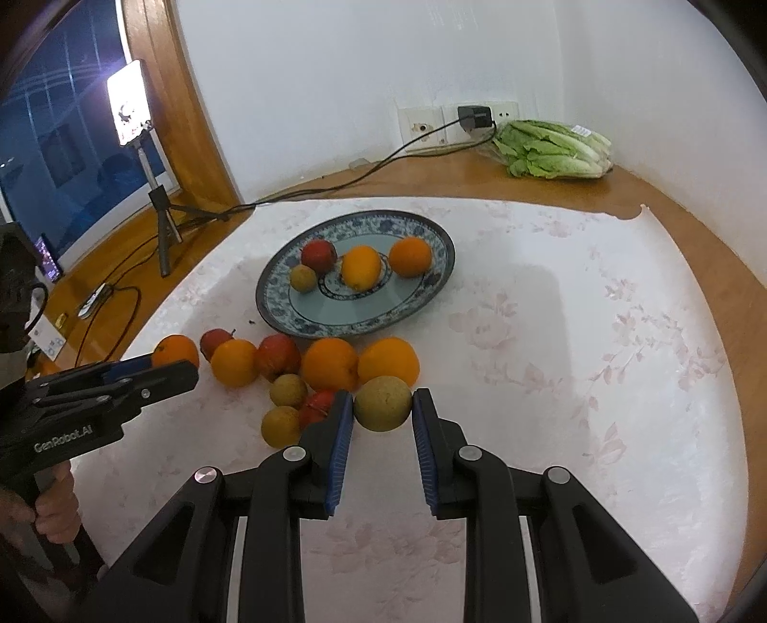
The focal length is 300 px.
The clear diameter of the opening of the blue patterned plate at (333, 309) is 16.1 centimetres.
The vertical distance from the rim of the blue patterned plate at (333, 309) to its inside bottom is 1.4 centimetres.
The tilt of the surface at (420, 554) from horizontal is 0 degrees.
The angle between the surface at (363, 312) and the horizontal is 3 degrees.
